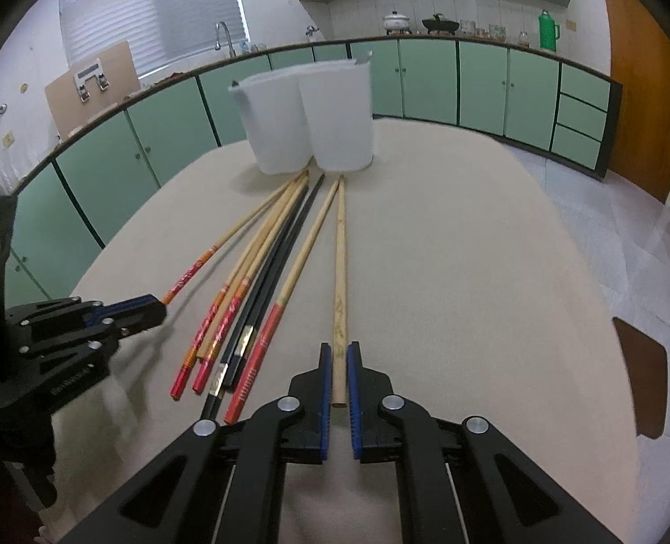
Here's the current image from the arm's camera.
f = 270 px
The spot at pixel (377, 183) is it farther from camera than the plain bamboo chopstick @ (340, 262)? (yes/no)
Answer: yes
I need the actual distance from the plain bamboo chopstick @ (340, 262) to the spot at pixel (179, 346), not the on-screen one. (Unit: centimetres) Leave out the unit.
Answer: 12.7
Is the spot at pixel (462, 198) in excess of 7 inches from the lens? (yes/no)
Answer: yes
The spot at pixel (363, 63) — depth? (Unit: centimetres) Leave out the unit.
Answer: 19.7
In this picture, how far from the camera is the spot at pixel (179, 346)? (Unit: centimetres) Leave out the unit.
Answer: 16.1
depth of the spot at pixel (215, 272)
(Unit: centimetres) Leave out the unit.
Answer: 20.6
